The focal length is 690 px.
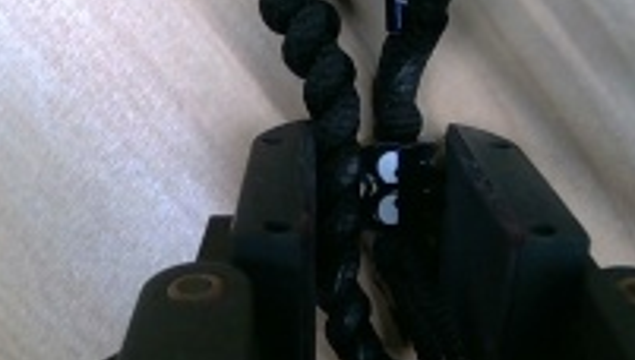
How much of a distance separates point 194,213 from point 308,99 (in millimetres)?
35

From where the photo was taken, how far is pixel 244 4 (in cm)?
10.4

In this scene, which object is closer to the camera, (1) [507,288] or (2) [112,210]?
(1) [507,288]

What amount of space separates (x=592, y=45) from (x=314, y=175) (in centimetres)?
5.2

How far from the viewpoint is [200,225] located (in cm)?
11.1

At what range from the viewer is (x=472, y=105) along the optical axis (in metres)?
0.106

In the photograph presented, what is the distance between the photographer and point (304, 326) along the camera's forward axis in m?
0.075

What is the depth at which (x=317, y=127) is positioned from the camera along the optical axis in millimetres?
88

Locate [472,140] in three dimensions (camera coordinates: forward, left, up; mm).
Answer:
(91, -21, 5)

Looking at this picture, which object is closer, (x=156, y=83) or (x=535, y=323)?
(x=535, y=323)

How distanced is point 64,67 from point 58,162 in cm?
1.5

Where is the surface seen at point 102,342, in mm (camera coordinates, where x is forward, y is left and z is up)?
(116, 36, -27)

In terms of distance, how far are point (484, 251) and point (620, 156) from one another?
4.3cm

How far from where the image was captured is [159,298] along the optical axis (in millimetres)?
69

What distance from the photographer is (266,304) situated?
0.074 meters

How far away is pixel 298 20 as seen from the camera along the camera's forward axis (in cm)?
8.1

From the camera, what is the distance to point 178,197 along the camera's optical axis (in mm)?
110

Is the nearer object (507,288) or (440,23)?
(507,288)

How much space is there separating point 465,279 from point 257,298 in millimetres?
27

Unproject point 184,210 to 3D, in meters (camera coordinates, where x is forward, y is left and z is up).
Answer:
(0.111, 0.021, -0.005)

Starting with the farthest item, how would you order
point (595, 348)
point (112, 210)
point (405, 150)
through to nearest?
point (112, 210), point (405, 150), point (595, 348)

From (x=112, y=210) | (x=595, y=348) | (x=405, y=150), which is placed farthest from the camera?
(x=112, y=210)

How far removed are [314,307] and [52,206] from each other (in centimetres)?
5.5
